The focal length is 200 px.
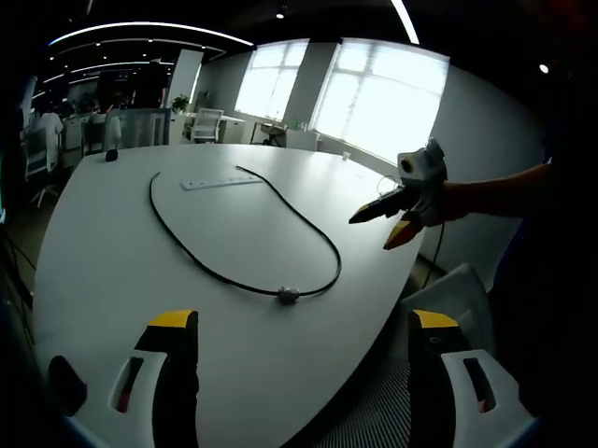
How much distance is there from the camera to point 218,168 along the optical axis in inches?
27.51

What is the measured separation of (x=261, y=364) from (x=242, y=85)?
532.0 cm

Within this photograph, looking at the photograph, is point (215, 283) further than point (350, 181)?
No

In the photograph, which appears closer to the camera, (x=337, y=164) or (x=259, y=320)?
(x=259, y=320)

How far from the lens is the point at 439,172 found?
0.253 m

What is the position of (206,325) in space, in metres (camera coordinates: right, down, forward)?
(-0.125, 0.130, 0.213)

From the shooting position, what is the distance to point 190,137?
280.0 cm

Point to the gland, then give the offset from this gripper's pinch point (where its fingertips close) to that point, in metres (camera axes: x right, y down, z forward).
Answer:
(287, 295), offset (-0.027, 0.047, 0.171)

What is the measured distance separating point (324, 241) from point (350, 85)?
288.5 cm

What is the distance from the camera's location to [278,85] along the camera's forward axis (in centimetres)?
316.5

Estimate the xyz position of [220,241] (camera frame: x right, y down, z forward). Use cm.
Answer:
(-16.0, 3.0, 36.4)

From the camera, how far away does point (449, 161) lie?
5.603 feet

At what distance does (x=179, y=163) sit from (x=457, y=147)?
2515 mm

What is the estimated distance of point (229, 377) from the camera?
0.165m

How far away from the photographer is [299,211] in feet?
1.904

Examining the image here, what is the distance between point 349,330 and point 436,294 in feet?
0.572

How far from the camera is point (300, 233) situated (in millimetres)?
476

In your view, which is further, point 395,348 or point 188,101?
point 188,101
